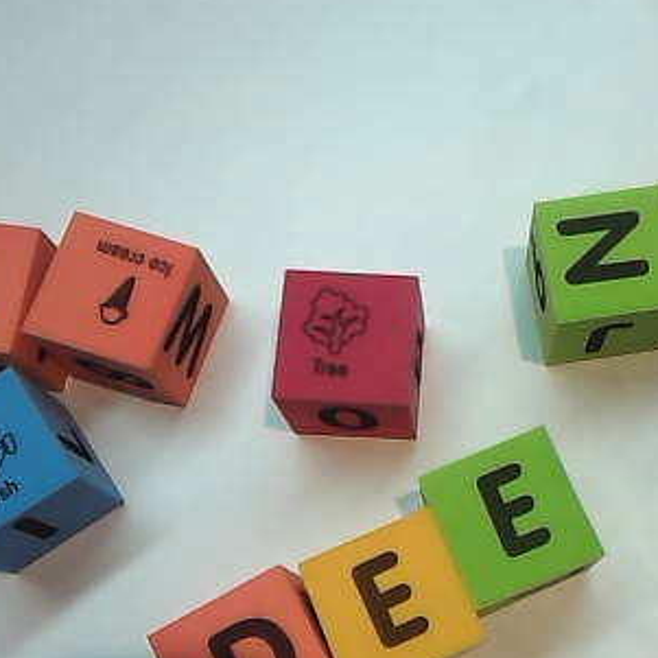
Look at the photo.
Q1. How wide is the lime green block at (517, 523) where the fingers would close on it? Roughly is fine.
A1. Roughly 5 cm

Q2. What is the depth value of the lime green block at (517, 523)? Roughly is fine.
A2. Roughly 34 cm

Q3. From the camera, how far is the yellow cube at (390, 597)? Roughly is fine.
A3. Roughly 34 cm

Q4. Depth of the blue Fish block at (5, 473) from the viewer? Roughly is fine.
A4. Roughly 35 cm

